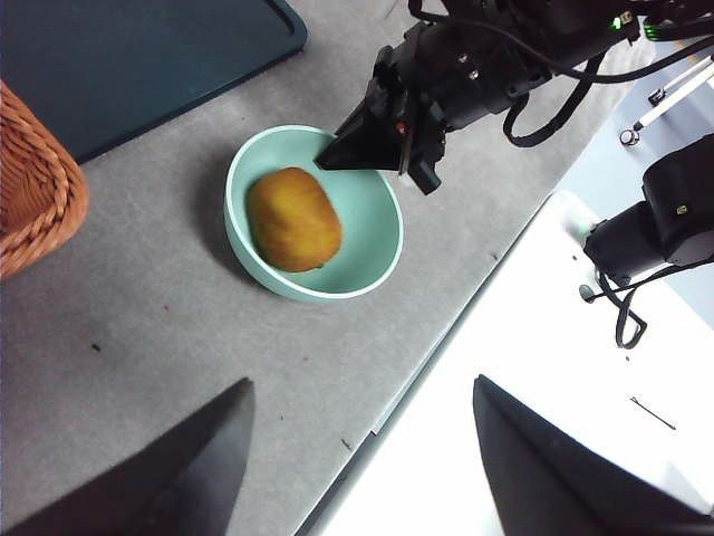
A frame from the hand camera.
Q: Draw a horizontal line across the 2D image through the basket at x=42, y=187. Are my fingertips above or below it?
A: below
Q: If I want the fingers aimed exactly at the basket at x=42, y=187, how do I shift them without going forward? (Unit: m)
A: left 0.159 m, up 0.021 m
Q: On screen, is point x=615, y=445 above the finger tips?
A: no
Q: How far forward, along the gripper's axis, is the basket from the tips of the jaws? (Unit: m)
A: 0.143 m
